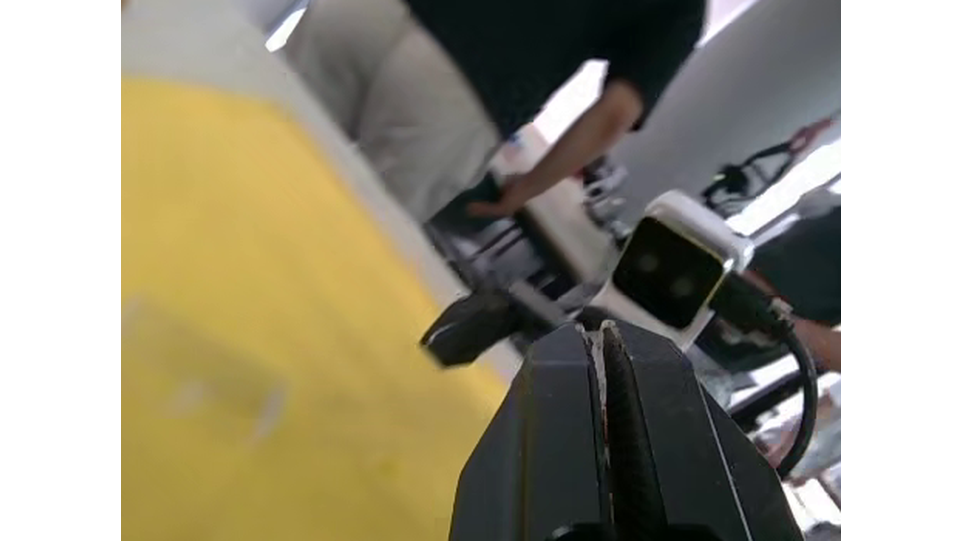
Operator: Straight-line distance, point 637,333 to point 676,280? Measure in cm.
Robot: 18.5 cm
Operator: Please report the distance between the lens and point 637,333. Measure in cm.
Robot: 8.6 cm
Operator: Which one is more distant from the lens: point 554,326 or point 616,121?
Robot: point 616,121
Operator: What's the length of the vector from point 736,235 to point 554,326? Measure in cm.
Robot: 8.7 cm
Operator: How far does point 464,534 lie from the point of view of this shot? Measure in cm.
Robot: 6.0 cm
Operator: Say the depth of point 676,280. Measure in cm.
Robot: 25.9 cm
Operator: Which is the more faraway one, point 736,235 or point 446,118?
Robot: point 446,118
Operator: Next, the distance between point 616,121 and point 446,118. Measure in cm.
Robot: 37.5 cm
